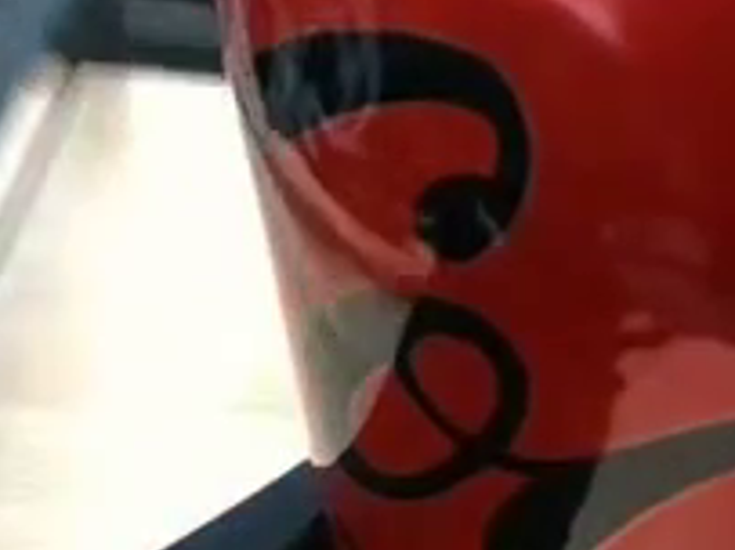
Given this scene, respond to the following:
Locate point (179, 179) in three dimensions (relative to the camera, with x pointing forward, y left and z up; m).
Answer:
(0.234, 0.034, 0.018)

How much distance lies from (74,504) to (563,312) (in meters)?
0.133

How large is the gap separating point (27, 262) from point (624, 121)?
0.175 m

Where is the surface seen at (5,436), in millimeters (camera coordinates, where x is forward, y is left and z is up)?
(186, 52, -24)

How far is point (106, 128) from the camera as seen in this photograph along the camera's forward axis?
0.244 meters

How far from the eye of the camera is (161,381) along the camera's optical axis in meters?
0.195

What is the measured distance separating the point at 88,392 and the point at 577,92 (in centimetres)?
15.2

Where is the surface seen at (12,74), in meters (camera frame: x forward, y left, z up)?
(0.205, 0.056, 0.033)

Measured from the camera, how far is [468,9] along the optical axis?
0.179 feet

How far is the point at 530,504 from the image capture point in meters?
0.066

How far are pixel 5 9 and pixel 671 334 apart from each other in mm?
186

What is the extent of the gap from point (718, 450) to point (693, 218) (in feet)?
0.045

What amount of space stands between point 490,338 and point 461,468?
0.010 metres

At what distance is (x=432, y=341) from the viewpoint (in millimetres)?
64

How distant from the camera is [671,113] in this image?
1.99 inches

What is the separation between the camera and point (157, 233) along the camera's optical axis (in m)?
0.222

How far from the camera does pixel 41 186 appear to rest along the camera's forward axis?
22.9 cm

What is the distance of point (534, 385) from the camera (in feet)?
0.200
